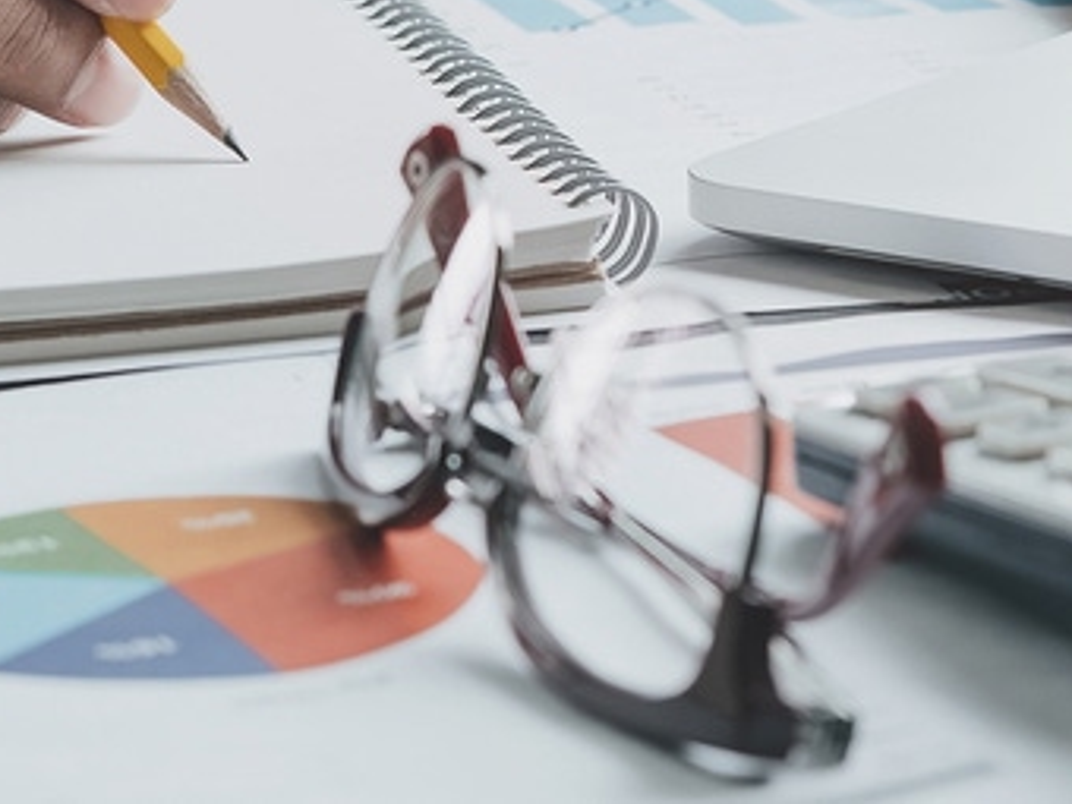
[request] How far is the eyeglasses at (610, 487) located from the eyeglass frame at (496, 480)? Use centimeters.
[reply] 5.5 cm
